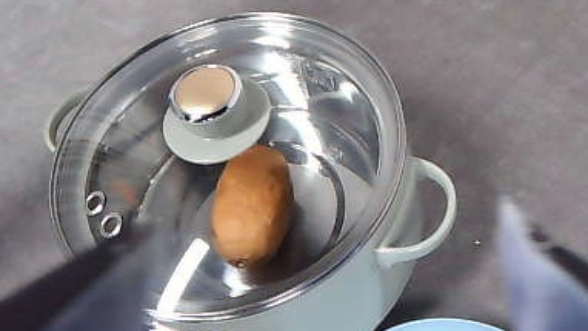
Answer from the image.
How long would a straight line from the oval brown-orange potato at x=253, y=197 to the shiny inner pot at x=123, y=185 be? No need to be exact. Just about 5 inches.
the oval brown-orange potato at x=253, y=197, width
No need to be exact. Close to 2 inches.
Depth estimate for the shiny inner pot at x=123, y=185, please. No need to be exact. Roughly 21 inches.
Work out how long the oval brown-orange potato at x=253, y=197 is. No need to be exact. My estimate is 3 inches.
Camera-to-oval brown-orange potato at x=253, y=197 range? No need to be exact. 19 inches, roughly.
